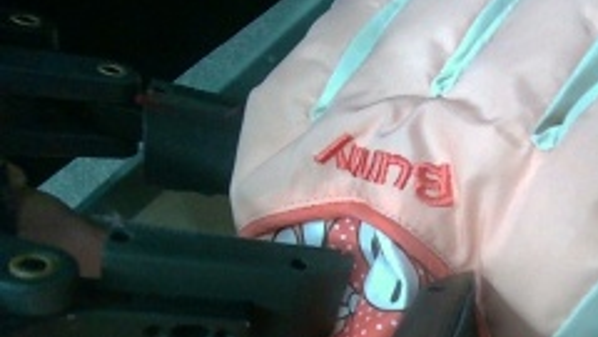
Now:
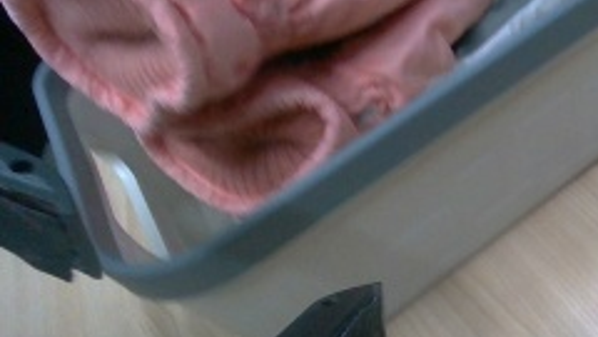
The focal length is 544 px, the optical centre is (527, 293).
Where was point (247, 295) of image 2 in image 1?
out of view
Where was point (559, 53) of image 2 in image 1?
out of view
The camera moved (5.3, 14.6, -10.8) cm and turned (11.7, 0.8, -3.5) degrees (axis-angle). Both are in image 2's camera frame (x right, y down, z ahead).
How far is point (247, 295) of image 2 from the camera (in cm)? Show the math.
Match in image 1: out of view, so can't triangulate
Depth ≈ 18.1 cm
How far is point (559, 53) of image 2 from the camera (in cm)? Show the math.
Match in image 1: out of view, so can't triangulate
Depth ≈ 19.2 cm
